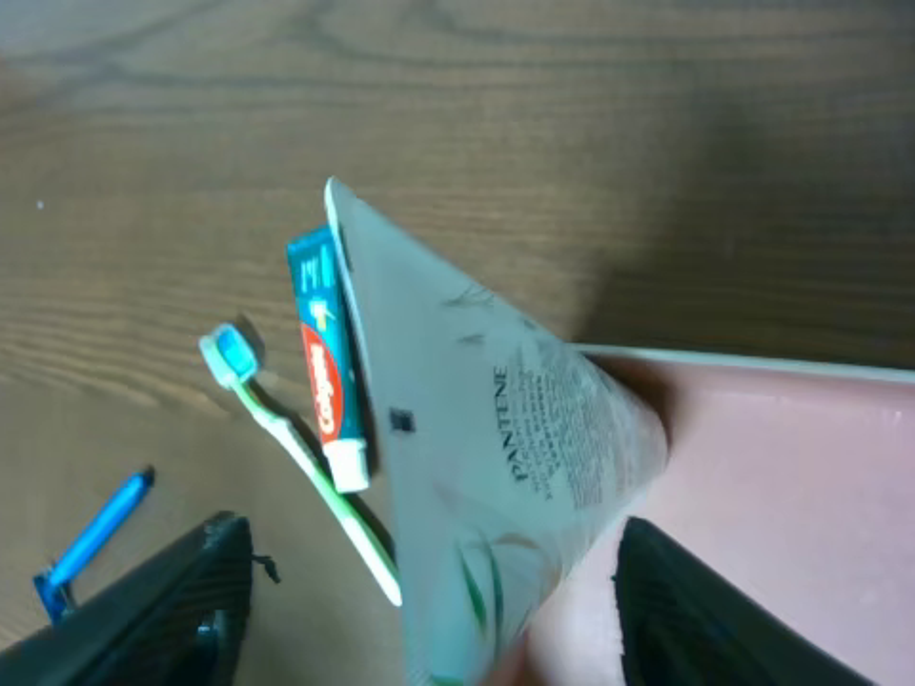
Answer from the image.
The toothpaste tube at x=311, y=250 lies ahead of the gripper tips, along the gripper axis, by 26.6 cm.
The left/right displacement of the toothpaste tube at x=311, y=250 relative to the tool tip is 6.7 cm left.
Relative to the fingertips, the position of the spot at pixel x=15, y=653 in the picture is lower.
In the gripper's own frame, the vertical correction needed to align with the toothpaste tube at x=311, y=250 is 2.8 cm down.
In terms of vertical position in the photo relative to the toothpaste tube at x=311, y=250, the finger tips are further down.
